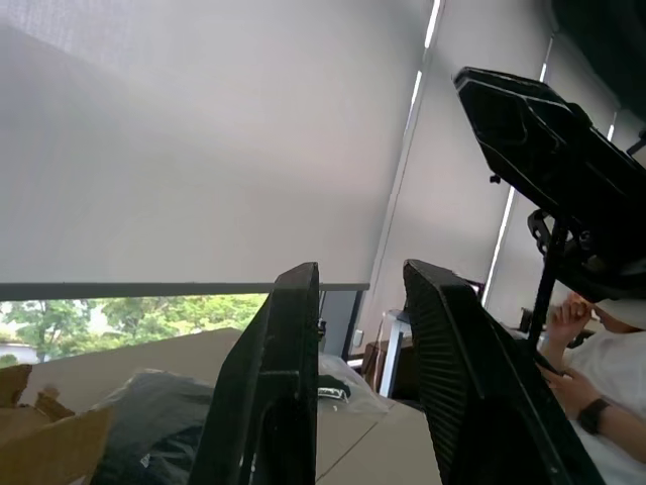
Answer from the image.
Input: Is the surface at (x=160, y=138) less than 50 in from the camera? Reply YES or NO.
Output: YES.
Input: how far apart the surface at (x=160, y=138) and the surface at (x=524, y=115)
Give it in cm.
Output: 71.2 cm.
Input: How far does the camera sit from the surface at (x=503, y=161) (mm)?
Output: 133 mm.
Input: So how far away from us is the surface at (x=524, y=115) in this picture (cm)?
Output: 12.4 cm.
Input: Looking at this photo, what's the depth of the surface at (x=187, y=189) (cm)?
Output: 78.4 cm.
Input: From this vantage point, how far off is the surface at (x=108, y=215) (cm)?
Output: 66.4 cm.
